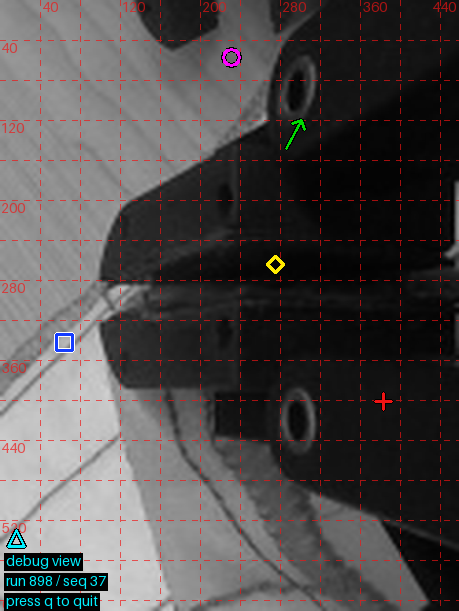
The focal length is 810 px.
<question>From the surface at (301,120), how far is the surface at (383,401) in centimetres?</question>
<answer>About 2.7cm.</answer>
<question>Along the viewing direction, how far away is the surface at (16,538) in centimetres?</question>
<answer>About 22.7cm.</answer>
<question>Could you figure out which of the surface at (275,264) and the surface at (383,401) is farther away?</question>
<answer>The surface at (275,264).</answer>
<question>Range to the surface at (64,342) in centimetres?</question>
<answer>About 23.7cm.</answer>
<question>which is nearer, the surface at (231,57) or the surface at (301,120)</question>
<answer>The surface at (301,120).</answer>
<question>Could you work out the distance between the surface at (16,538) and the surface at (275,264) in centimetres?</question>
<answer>About 17.0cm.</answer>
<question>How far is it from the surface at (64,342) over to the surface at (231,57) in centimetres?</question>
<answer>About 9.3cm.</answer>
